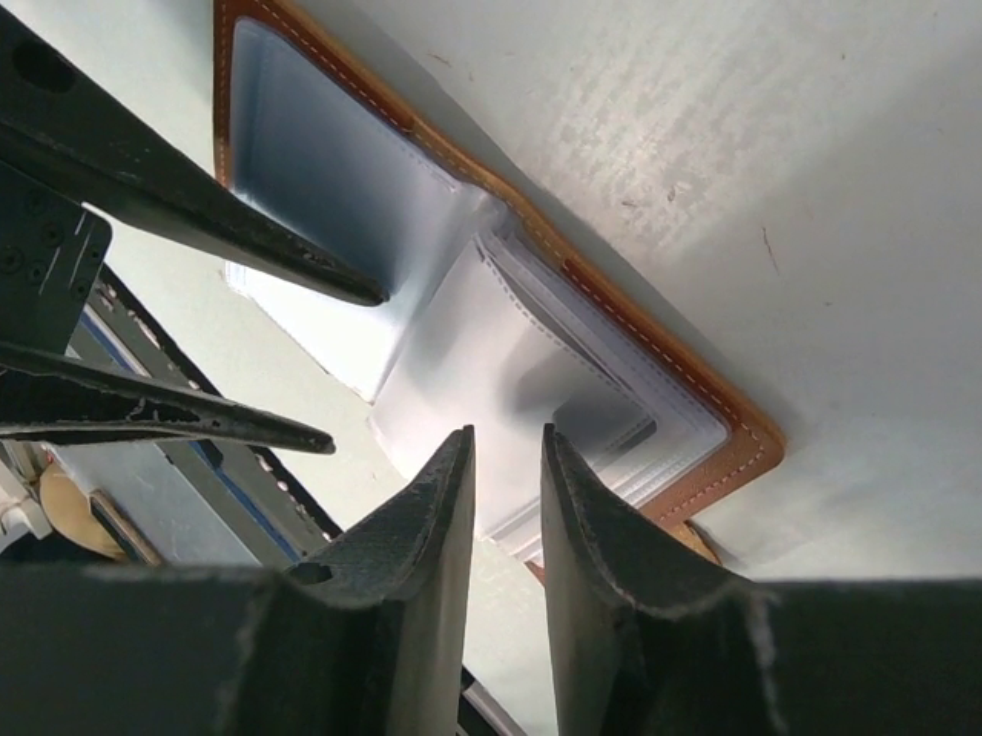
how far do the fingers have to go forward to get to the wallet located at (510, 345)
17 mm
